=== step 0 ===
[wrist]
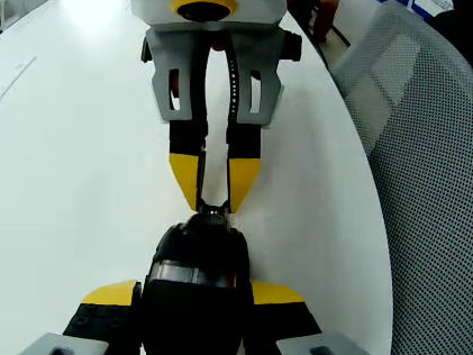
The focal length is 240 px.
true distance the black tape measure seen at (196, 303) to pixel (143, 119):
218 mm.
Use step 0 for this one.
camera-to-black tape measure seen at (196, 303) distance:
81 mm.
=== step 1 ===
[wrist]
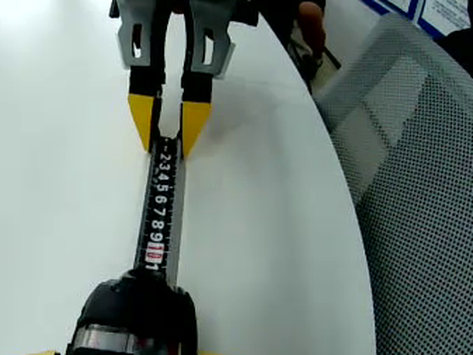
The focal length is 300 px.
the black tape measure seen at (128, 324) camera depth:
78 mm.
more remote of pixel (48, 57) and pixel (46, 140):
Pixel (48, 57).
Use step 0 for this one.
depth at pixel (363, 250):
185 mm.
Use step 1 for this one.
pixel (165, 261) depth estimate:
178 mm.
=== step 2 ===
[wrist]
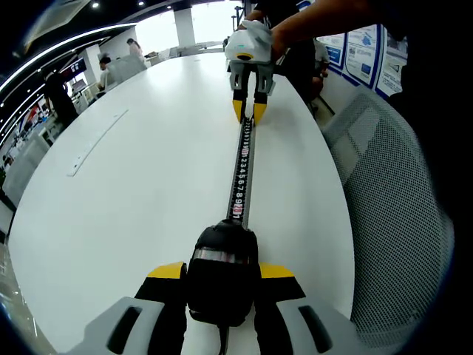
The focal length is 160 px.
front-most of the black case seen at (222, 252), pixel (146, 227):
The black case seen at (222, 252).
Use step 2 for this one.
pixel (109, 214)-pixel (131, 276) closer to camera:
Pixel (131, 276).
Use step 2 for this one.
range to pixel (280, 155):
251 mm.
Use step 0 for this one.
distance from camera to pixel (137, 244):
174 mm.
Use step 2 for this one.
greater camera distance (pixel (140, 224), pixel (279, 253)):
Pixel (140, 224).
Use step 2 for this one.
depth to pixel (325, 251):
159 mm.
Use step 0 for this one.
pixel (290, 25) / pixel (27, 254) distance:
561 mm.
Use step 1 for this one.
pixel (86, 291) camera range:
157 mm.
